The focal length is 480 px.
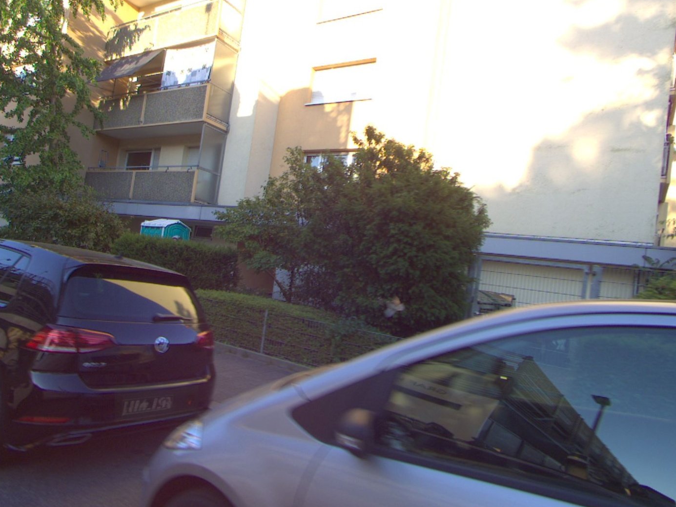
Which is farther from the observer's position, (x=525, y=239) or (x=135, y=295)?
(x=525, y=239)

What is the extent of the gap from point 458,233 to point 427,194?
69 cm

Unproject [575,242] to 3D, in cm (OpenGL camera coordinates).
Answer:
(589, 27, -1262)

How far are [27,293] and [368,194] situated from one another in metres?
5.35

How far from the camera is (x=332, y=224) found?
8562 millimetres

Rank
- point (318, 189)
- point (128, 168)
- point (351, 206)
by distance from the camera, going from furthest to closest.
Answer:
1. point (128, 168)
2. point (318, 189)
3. point (351, 206)

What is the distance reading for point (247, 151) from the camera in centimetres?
1584

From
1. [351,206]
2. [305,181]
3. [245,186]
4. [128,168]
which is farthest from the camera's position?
[128,168]

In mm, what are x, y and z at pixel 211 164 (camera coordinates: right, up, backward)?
(-4378, 2968, -16359)

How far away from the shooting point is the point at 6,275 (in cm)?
325

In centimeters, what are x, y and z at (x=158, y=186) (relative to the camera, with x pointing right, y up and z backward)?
(-617, 223, -1605)

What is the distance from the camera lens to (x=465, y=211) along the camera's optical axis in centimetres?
769

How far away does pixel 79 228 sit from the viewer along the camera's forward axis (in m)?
11.2

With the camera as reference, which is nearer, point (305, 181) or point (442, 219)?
point (442, 219)

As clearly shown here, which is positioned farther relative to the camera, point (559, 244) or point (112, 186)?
point (112, 186)

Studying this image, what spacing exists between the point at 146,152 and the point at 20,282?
17325 millimetres

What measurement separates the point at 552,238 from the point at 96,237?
11592mm

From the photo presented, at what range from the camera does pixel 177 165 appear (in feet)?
57.5

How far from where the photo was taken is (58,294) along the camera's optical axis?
2984 millimetres

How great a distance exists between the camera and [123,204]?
16631mm

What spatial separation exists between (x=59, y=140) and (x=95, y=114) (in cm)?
244

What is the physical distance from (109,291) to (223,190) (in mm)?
13411

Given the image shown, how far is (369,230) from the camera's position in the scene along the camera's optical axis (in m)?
6.97
